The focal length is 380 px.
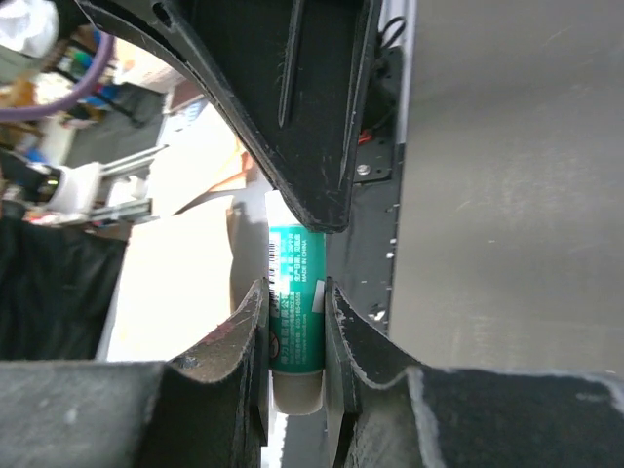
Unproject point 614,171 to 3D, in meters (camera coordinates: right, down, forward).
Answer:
(0.269, -0.059, 0.336)

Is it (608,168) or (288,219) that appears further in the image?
(608,168)

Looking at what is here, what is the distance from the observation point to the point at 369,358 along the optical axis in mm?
78

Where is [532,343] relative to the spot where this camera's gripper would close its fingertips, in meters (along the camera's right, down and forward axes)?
(0.198, 0.074, 0.184)

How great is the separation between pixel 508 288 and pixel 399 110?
261 mm

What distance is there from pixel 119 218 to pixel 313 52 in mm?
800

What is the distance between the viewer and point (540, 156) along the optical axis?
0.376 m

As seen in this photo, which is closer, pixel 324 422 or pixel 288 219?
pixel 288 219

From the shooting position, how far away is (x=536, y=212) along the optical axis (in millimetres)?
363

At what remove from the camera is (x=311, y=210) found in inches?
4.63

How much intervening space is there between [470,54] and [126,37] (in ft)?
1.435

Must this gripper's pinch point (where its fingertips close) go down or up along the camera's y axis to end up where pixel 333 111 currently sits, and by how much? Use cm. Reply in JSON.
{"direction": "up", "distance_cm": 6.0}

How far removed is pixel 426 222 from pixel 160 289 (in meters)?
0.437

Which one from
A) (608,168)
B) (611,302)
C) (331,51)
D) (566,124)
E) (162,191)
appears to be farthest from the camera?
(162,191)

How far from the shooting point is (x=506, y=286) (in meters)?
0.360

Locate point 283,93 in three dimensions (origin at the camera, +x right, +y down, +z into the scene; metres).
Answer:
(-0.009, -0.044, 0.116)

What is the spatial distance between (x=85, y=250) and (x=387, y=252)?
0.755 m

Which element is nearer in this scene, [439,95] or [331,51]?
[331,51]

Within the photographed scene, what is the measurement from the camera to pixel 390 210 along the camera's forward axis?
0.458m

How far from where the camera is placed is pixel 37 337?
79.2 cm

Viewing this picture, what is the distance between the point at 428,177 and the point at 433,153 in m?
0.031

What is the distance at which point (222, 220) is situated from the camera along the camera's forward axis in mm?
558

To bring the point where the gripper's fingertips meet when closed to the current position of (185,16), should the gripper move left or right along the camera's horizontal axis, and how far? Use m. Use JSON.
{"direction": "left", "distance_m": 0.031}

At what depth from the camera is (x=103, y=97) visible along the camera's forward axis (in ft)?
9.396

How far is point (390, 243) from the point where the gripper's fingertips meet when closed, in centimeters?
30.9

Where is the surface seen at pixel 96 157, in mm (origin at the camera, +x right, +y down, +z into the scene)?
(-1850, -684, 3247)

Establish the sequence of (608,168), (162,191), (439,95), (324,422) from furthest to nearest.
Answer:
1. (162,191)
2. (439,95)
3. (324,422)
4. (608,168)
